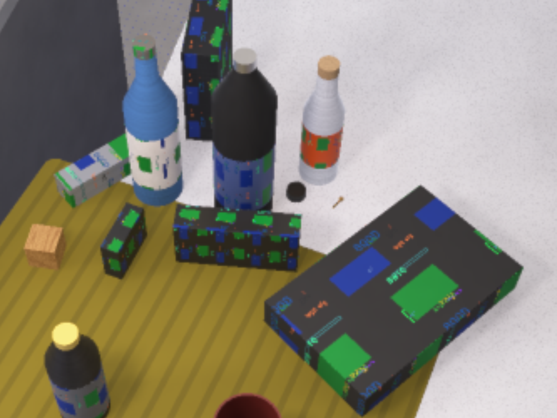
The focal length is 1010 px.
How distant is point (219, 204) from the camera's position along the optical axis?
147.4cm

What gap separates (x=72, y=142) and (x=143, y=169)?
2.065 ft

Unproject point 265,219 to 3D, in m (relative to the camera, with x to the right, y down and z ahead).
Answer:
(-0.019, 0.015, 1.396)

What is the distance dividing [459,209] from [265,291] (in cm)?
32.7

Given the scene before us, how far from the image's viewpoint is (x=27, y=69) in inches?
67.62

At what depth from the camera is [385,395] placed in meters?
1.33

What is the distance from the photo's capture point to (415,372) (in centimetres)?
135.9

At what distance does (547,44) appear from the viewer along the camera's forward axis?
5.732ft

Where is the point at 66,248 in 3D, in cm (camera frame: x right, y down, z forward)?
(-31.1, 5.8, 146.1)

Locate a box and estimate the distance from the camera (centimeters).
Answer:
(124, 241), 138.9 centimeters

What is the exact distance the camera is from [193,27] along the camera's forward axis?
1.48 meters

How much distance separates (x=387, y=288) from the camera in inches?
54.10

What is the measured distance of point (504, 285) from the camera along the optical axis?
1391 mm

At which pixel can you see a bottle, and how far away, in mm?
(321,126), 1439 mm

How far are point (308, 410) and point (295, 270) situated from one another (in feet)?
0.71
